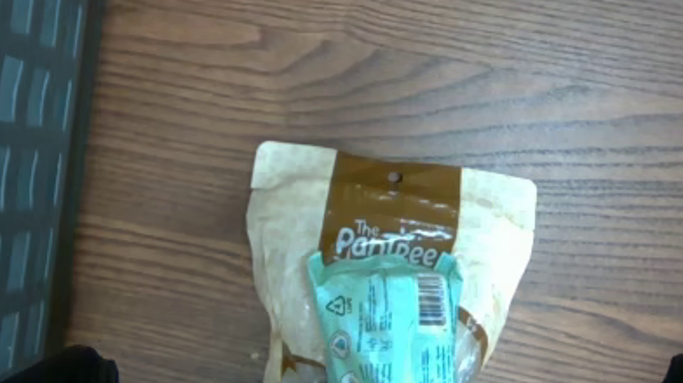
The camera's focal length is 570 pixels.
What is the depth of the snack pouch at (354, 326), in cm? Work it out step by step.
Actual span ≈ 12.1 cm
Opposite edges: (270, 319), (497, 339)
Span in pixels = √((497 − 270)² + (339 − 319)²) = 228 px
Depth = focal length × actual span ÷ span in pixels = 570 × 12.1 ÷ 228 = 30.2 cm
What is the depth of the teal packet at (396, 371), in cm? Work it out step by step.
Actual span ≈ 6.0 cm
Opposite edges: (328, 374), (455, 370)
Span in pixels = √((455 − 328)² + (374 − 370)²) = 127 px
Depth = focal length × actual span ÷ span in pixels = 570 × 6.0 ÷ 127 = 26.9 cm
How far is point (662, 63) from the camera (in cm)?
31.4
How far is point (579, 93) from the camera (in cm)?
31.5
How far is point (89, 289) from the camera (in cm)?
31.8
